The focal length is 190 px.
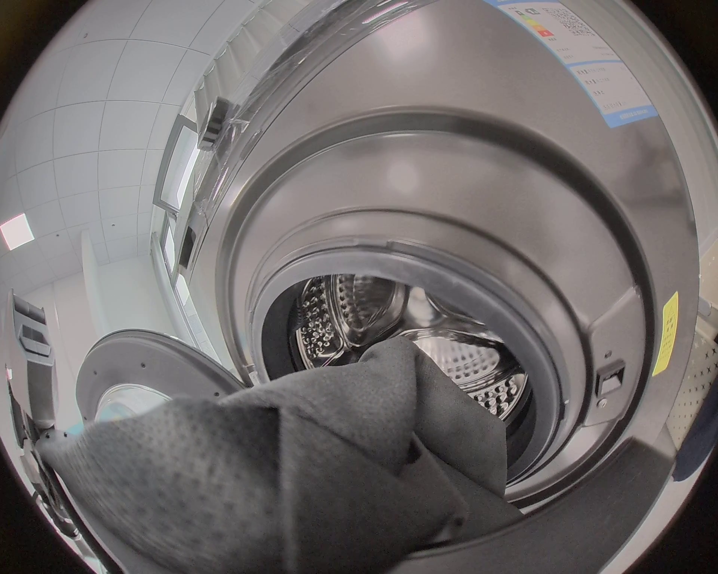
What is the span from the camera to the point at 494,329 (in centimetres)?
9.2

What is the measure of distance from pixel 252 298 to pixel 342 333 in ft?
1.23

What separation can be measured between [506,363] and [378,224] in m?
0.46

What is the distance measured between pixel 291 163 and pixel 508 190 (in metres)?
0.14

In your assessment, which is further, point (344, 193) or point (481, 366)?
point (481, 366)

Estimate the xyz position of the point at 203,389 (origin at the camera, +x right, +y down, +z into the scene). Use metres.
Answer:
(-0.227, 0.150, 0.215)

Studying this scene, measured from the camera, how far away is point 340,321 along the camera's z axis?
53.3 centimetres

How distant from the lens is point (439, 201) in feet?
0.30

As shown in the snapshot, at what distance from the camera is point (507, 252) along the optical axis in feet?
0.28

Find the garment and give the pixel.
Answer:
(298, 463)

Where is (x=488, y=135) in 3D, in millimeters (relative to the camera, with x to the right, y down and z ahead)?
(61, -71, 66)

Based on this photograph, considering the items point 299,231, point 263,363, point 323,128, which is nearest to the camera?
point 323,128

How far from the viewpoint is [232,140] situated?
0.13m

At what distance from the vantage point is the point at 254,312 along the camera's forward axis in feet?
0.64

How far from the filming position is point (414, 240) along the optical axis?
10.4 cm

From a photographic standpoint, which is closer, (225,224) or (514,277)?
(514,277)

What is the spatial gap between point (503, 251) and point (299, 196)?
0.440ft

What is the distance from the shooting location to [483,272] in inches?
3.56
